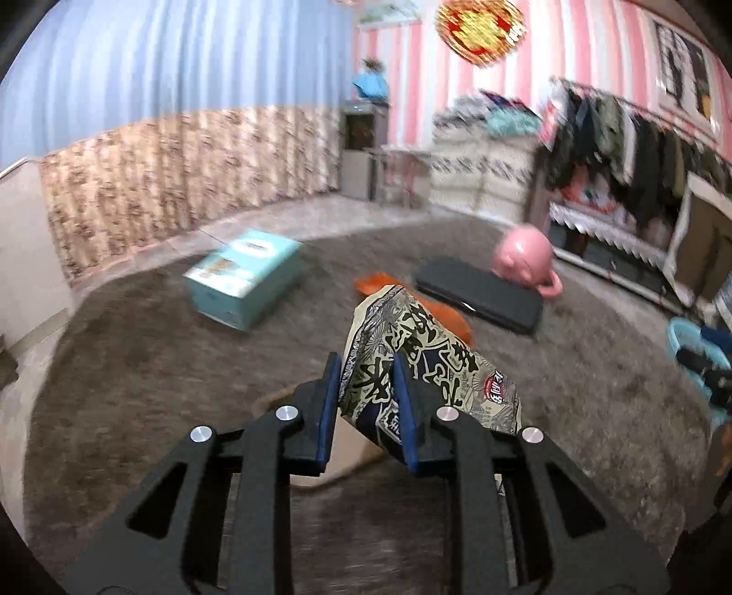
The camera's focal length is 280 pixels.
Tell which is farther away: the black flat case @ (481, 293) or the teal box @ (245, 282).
It would be the black flat case.
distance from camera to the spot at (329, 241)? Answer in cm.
Maybe 39.7 centimeters.
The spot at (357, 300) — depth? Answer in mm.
Somewhere near 297 millimeters.
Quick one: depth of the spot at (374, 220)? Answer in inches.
Roughly 86.3 inches.
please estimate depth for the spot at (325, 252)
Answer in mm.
Roughly 368 millimeters.
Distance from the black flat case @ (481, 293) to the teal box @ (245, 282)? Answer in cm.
Roughly 24.5 centimeters in a straight line.
